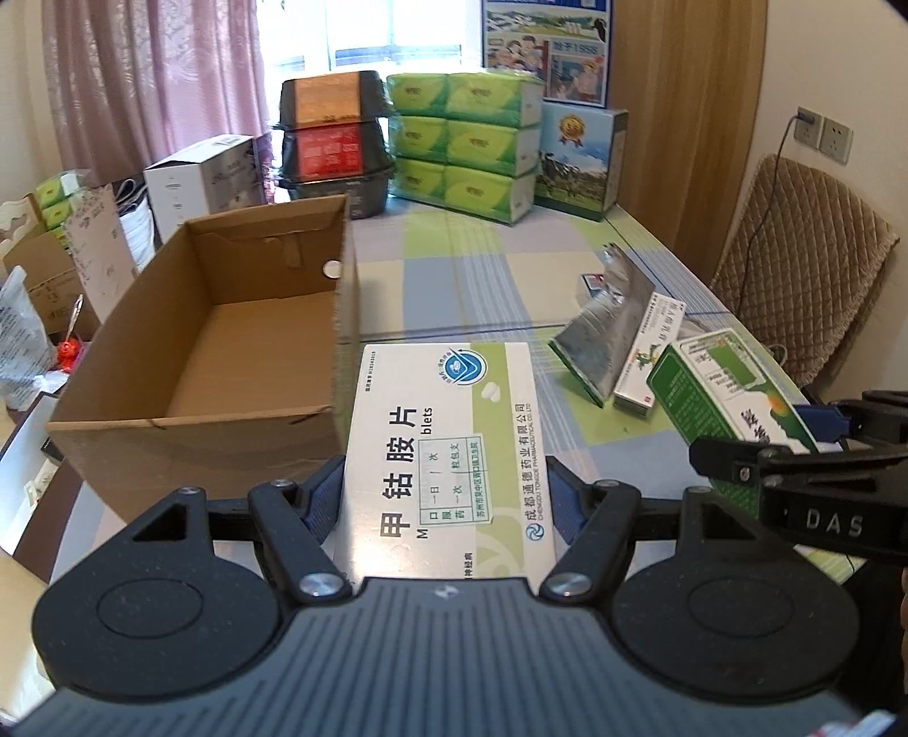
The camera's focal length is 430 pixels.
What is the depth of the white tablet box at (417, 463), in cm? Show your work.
Real size ≈ 6.1 cm
Edges: (346, 461), (545, 467)
Size in the image = sqrt((545 - 346)^2 + (467 - 461)^2) = 199 px
Depth = focal length * real size / size in the image = 430 * 6.1 / 199 = 13.2 cm
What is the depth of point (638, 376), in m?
0.367
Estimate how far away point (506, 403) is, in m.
0.138
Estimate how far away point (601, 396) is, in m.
0.384
